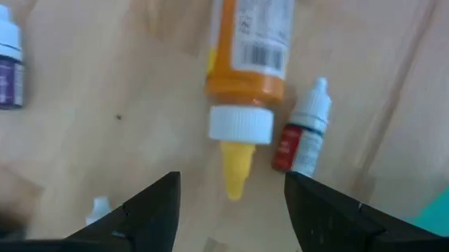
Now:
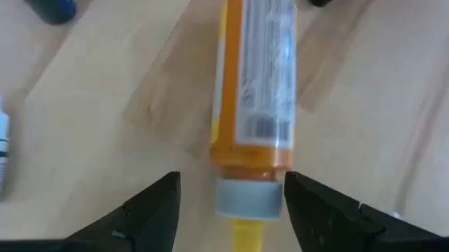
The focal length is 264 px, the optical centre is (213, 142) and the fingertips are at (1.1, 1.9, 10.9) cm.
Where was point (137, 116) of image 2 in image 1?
[136, 21]
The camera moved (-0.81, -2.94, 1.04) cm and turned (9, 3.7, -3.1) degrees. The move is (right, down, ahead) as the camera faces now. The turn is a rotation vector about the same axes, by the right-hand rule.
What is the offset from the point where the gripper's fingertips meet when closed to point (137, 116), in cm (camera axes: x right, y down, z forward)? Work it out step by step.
In image 1: (136, 21)
Lens distortion: small
With the camera's turn undone = (136, 21) rotated by (-9, -3.7, 3.1) degrees = (128, 62)
Shift in y = 62 - 116 = -54 px
Pixels from centre = 62 - 142 = -80 px
Depth = (focal length · move down - pixels from centre · move ahead) / shift = (264 · (-2.94) - (-80) · 1.04) / (-54) = (-776.16 - (-83.2)) / (-54) = -692.96 / (-54) = 12.8 cm
Right of the camera = (x - centre x) · depth / focal length = (137 - 213) · 12.8 / 264 = -3.7 cm
Down from the camera = (y - centre y) · depth / focal length = (116 - 142) · 12.8 / 264 = -1.3 cm
From the fingertips = (right, down, depth) - fingertips = (-3.7, -1.3, 12.8) - (1.1, 1.9, 10.9) = (-4.8, -3.2, 1.9) cm
Between the fingers? no
